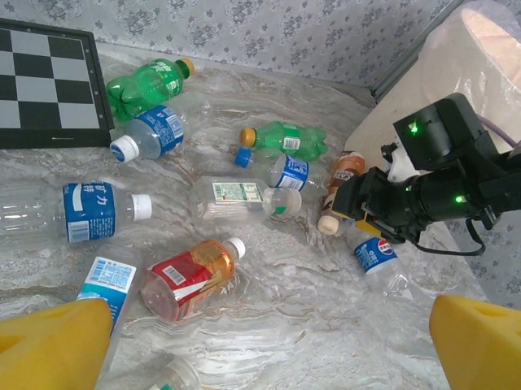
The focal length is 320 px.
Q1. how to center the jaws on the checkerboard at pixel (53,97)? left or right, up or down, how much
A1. 0.267 m left and 0.012 m up

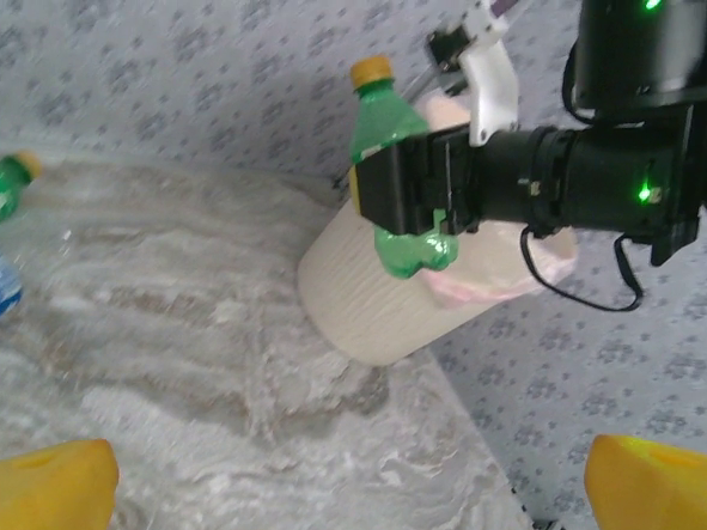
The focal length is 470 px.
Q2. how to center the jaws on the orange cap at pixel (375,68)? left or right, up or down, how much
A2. 0.019 m right and 0.069 m up

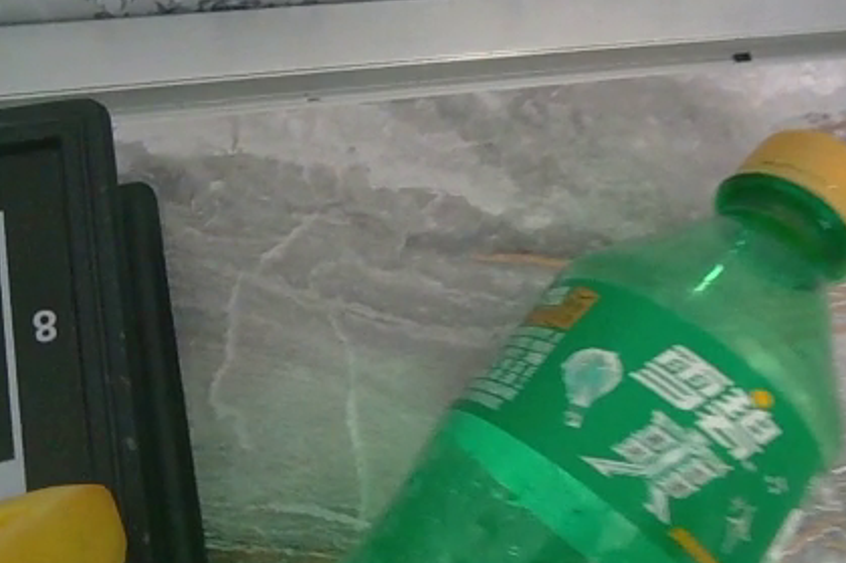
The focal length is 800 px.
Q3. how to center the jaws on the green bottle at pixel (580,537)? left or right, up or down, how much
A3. 0.010 m right and 0.017 m down

